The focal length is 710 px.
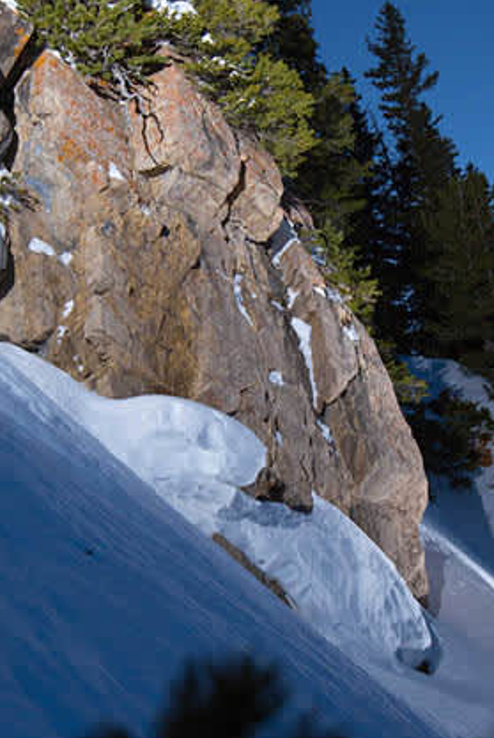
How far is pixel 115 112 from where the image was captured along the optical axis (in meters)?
13.1

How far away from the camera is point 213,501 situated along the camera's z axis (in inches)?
417

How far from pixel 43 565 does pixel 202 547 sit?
3.99m

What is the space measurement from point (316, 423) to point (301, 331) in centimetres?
199

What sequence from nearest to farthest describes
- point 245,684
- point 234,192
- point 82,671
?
point 245,684
point 82,671
point 234,192

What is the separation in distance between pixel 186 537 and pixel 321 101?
47.1 ft

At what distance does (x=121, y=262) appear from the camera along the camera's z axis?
12173 millimetres

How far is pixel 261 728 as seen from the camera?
1.60 m

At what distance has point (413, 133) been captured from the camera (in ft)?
107

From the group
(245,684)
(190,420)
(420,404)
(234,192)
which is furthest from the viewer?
(420,404)

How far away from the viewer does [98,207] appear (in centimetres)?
1225

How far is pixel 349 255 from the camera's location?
17.1m

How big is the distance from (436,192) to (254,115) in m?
13.3

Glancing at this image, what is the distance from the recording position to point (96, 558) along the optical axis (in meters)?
5.47

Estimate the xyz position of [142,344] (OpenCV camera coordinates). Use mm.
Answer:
(-1793, -481, 12074)

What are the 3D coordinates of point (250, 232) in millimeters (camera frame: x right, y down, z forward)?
(63, -2861, 14370)

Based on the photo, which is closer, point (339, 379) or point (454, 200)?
point (339, 379)

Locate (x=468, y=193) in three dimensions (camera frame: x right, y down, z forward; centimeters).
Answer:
(795, -643, 2538)

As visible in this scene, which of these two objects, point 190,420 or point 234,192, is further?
point 234,192

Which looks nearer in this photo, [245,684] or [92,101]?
[245,684]

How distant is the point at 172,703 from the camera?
1.56 metres

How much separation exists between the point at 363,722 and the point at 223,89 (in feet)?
41.5

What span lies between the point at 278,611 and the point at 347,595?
3342mm
